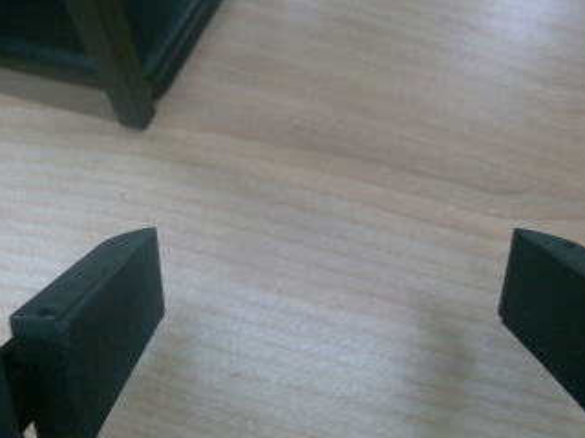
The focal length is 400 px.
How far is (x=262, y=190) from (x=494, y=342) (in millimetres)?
65

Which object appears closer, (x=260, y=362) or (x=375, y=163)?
(x=260, y=362)

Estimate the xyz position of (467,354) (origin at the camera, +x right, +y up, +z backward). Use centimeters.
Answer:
(3.8, -3.0, -8.6)

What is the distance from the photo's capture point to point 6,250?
89mm

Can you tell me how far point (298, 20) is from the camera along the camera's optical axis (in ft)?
0.47

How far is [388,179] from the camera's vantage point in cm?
10.8

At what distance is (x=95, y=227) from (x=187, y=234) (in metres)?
0.02

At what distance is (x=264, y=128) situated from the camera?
0.12 meters

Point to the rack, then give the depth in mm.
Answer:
(116, 62), 91 mm

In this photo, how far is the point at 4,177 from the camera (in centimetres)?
9.9

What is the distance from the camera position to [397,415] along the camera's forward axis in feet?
0.26

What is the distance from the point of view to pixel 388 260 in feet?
0.32

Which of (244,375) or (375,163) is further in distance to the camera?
(375,163)

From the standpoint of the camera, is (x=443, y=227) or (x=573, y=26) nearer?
(x=443, y=227)

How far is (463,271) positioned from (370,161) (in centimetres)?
3.8

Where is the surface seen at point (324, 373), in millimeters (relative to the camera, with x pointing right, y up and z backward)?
(7, -32, -83)

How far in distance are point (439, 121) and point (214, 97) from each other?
6.9 centimetres

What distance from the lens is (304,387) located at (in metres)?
0.08
